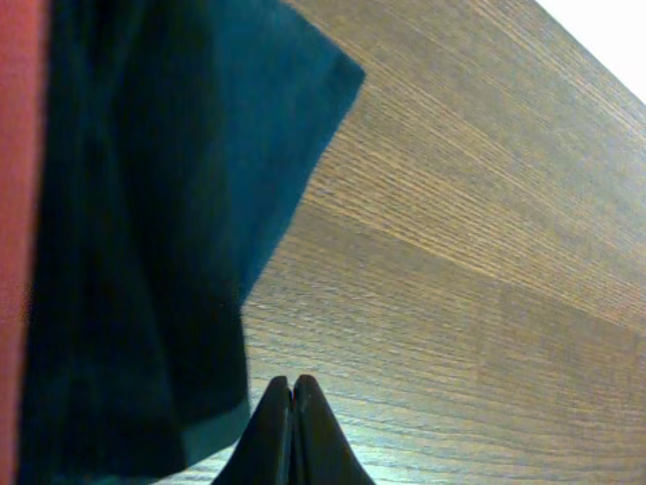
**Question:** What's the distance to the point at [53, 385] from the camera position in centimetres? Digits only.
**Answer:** 11.7

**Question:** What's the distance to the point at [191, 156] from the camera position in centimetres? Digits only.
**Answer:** 13.9

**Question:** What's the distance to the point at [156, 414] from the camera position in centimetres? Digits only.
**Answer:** 13.3

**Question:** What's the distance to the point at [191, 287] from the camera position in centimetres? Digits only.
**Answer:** 14.0

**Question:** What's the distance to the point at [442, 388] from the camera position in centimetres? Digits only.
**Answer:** 20.5

